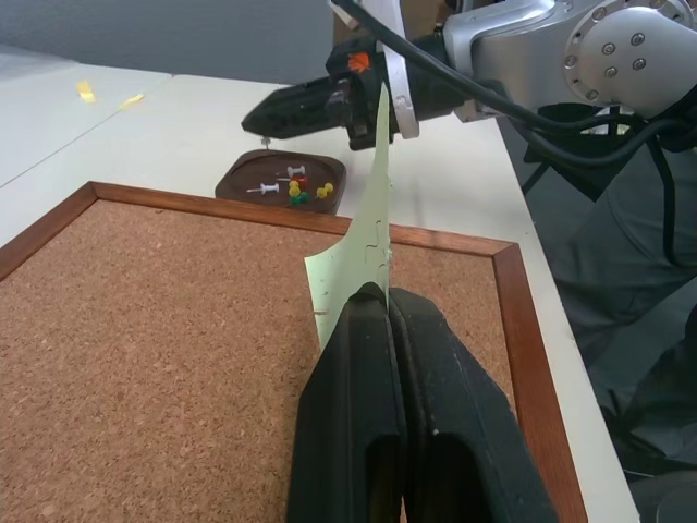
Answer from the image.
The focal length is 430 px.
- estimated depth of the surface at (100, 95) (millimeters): 468
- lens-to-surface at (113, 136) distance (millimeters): 389
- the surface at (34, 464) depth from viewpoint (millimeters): 149
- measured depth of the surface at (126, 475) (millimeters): 148
